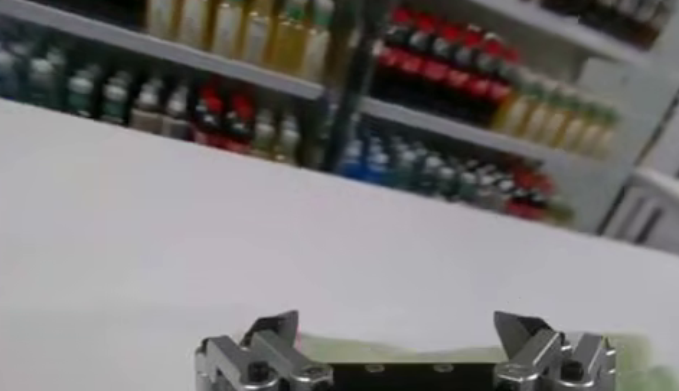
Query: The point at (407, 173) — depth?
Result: Depth: 55 in.
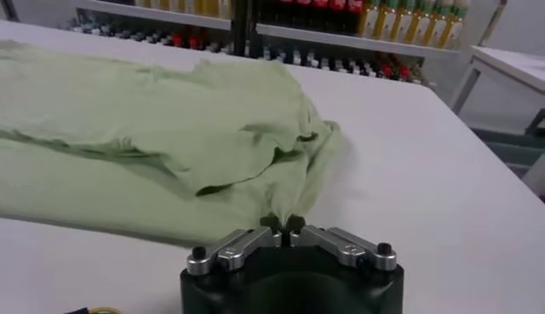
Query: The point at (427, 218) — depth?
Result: Depth: 11 in.
